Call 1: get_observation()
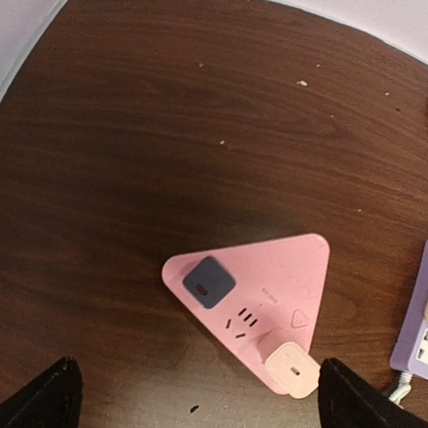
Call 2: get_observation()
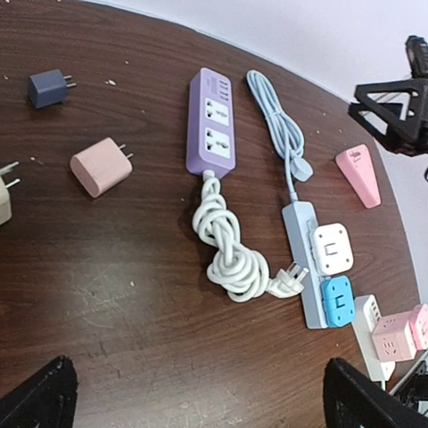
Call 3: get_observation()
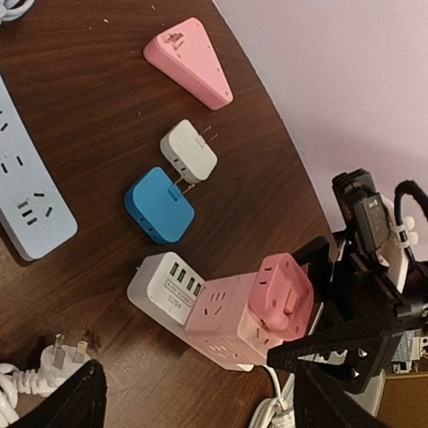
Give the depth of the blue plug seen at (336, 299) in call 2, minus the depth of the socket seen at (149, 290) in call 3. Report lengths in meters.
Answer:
0.126
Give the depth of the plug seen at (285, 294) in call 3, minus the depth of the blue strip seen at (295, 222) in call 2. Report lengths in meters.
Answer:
-0.167
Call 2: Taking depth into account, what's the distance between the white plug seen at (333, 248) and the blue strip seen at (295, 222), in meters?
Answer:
0.061
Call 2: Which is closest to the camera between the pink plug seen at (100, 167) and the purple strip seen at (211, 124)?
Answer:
pink plug
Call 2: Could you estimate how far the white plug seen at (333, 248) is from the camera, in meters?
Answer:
0.365
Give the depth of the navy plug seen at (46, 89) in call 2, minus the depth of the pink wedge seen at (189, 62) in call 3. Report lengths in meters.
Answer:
-0.089
